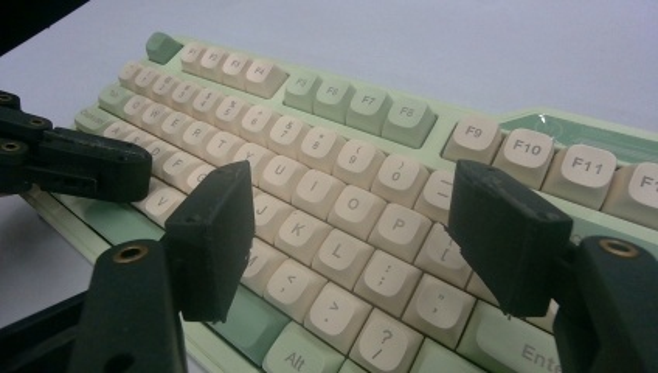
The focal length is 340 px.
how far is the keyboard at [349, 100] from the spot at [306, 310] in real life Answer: 0.094 m
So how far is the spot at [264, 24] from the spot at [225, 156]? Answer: 0.173 m
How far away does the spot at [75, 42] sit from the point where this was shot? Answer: 0.336 m
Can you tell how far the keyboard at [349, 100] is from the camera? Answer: 0.157 m
